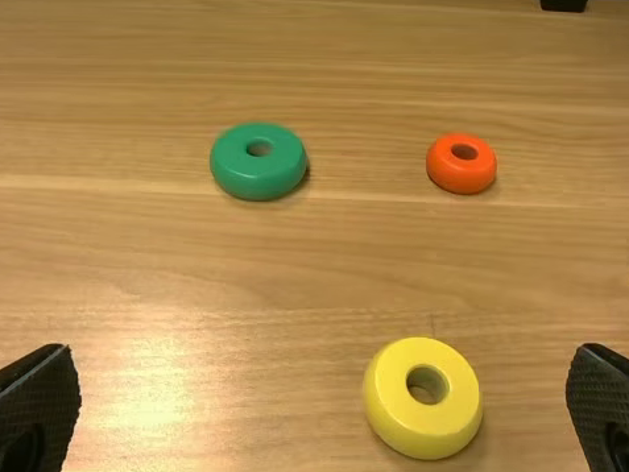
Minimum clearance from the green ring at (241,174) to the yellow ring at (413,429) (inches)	4.5
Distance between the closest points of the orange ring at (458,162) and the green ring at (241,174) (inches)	3.0
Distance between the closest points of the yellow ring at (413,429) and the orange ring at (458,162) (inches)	4.7
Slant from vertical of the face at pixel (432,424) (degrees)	87
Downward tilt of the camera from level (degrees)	47
